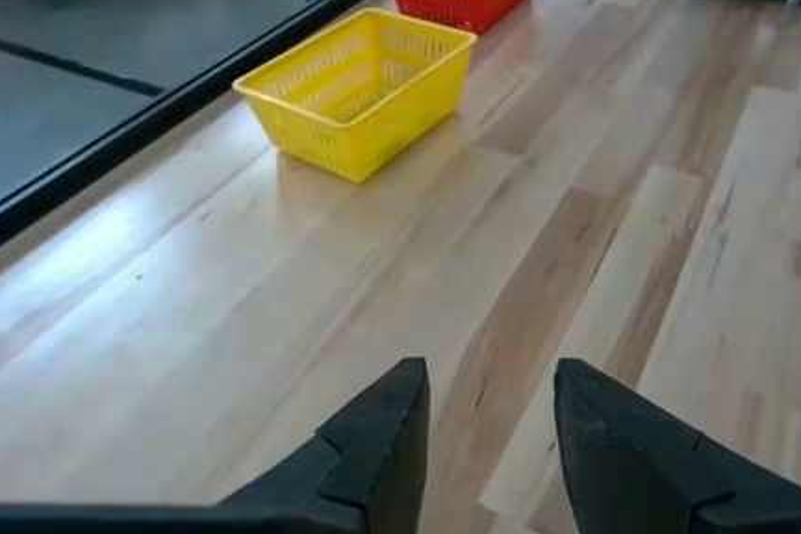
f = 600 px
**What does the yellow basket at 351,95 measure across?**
6.3in.

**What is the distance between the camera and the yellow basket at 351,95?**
19.8in.

